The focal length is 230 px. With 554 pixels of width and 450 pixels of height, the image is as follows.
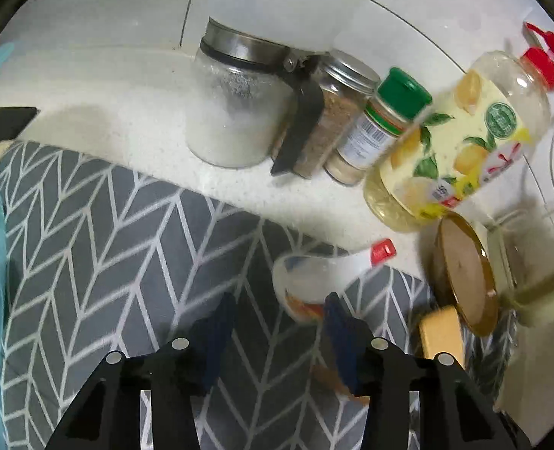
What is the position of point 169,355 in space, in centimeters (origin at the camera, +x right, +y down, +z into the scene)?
(-3.8, 4.4, 6.6)

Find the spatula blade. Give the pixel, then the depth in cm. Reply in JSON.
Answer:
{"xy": [442, 333], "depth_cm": 12.5}

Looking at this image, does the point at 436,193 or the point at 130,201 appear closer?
the point at 130,201

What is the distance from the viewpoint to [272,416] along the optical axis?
0.321ft

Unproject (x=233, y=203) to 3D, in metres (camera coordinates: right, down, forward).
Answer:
(-0.030, -0.015, 0.160)

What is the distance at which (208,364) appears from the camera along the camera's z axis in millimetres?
68

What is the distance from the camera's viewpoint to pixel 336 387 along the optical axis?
4.61 inches

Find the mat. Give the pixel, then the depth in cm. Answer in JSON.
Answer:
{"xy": [110, 247], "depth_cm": 11.0}

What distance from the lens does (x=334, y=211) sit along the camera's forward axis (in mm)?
189

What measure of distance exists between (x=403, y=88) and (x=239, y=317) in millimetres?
183

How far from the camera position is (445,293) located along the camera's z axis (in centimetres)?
15.9

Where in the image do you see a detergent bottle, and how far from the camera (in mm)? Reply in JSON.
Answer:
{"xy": [459, 138], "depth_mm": 116}

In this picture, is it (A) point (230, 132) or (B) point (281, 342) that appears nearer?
(B) point (281, 342)

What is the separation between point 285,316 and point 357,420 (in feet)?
0.303

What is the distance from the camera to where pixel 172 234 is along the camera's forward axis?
5.00 inches

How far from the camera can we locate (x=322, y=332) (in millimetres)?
133

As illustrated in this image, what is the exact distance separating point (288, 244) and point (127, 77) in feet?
0.813

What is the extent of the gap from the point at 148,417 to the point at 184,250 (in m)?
0.099

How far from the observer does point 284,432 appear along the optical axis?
9.4 centimetres

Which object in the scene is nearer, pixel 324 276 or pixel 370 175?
pixel 324 276
